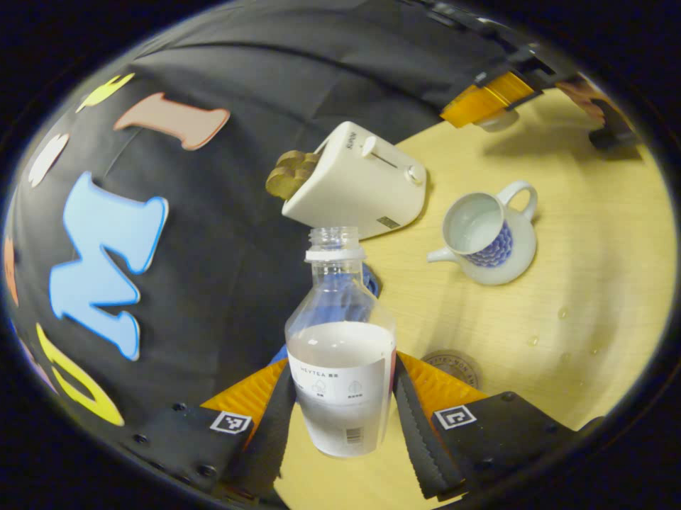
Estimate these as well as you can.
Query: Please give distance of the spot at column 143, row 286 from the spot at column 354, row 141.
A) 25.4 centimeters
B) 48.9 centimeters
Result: B)
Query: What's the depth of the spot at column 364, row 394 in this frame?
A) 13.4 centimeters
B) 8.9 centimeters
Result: B)
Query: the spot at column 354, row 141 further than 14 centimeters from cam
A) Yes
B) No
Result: A)
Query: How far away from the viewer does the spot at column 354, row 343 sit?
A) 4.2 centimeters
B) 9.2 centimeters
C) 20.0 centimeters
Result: B)
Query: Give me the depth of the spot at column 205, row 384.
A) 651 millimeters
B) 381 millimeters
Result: B)
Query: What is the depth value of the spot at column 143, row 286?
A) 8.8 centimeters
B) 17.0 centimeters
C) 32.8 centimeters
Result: C)
